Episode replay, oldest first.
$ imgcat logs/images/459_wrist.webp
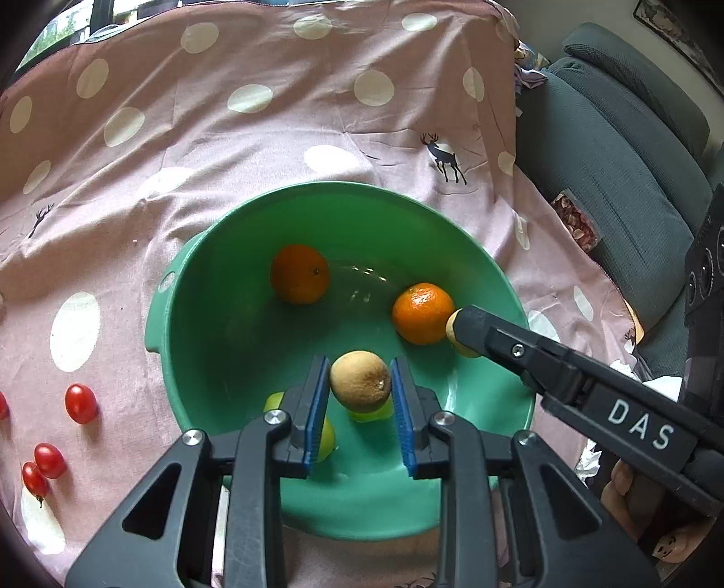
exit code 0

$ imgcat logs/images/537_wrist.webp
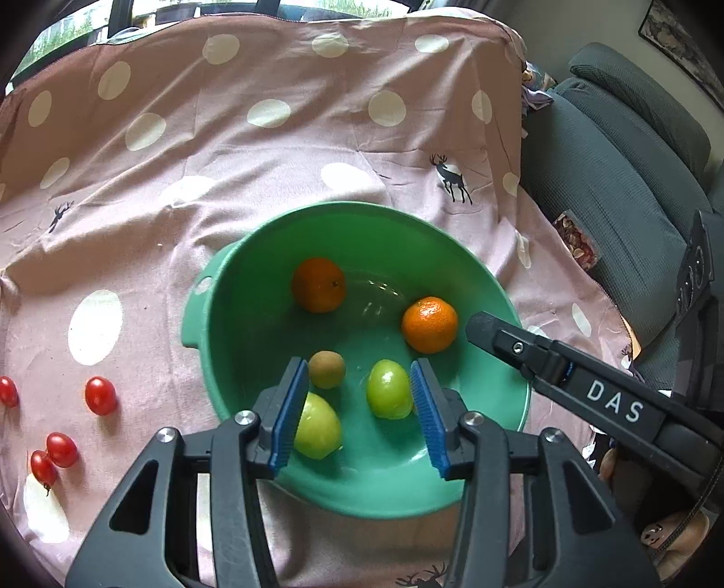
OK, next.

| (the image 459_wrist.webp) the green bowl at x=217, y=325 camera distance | 14.6 centimetres |
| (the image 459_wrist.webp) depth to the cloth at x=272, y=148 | 29.5 centimetres |
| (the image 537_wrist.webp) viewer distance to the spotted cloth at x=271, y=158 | 32.0 centimetres |
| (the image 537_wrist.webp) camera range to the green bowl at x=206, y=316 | 11.7 centimetres |
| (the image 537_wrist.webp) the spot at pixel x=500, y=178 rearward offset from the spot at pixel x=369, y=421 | 28.2 centimetres |
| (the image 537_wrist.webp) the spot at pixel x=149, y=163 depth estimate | 24.1 centimetres |
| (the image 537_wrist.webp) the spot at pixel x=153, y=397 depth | 14.0 centimetres |
